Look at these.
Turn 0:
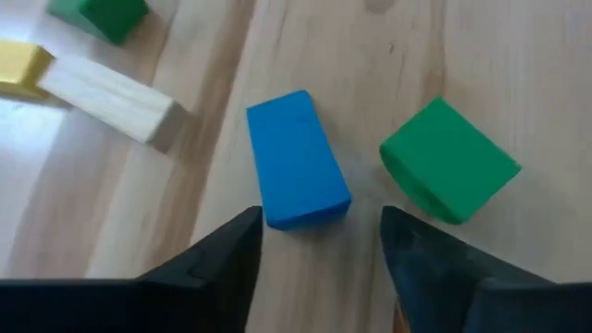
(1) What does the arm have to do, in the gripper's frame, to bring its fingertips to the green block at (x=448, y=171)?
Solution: Right 4.3 cm; up 1.9 cm; forward 0.2 cm
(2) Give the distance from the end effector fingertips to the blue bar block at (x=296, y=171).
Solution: 2.1 cm
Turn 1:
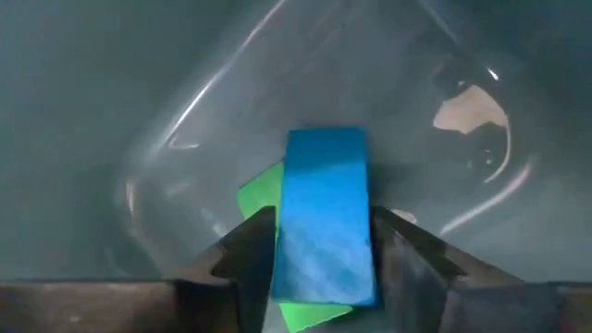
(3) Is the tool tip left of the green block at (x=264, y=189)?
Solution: No
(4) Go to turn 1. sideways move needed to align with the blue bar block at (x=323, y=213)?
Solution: Left 0.2 cm
